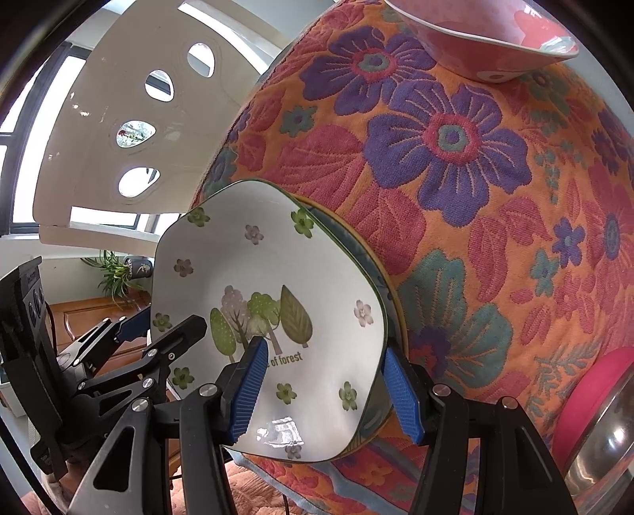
the camera and the surface at (360, 205) more than 0.06 meters apart? Yes.
Depth reading at the surface at (365, 365)? Around 0.110 meters.
how far between the surface at (360, 205) and the surface at (427, 365) Around 0.108 meters.
Checking: how far is the surface at (276, 301) from my camera right now? Around 0.148 meters.
